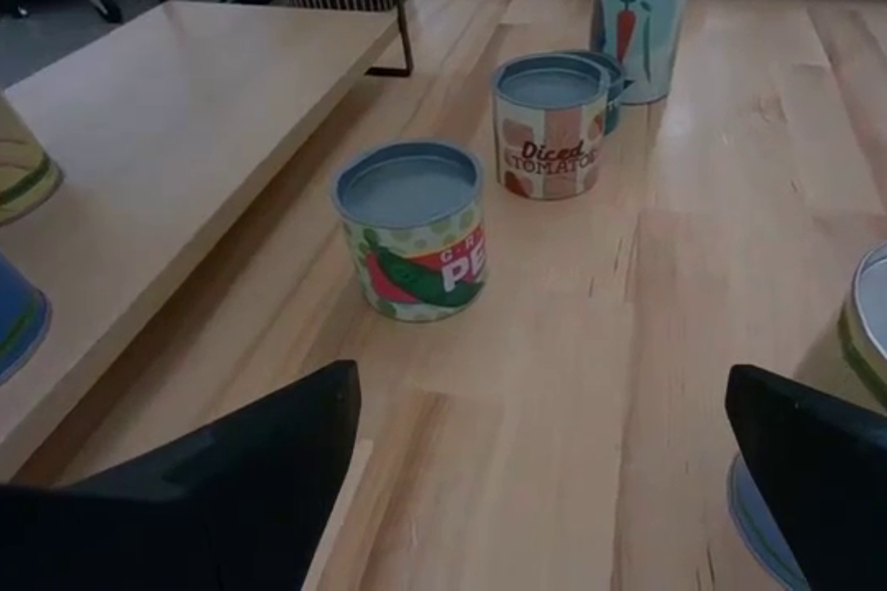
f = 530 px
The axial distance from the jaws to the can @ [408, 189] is 142 millimetres.
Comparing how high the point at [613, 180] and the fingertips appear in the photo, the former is higher.
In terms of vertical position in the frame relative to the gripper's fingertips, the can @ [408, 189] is further up.
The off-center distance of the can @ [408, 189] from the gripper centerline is 55 millimetres to the left.
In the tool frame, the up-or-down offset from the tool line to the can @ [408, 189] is 21 millimetres up.
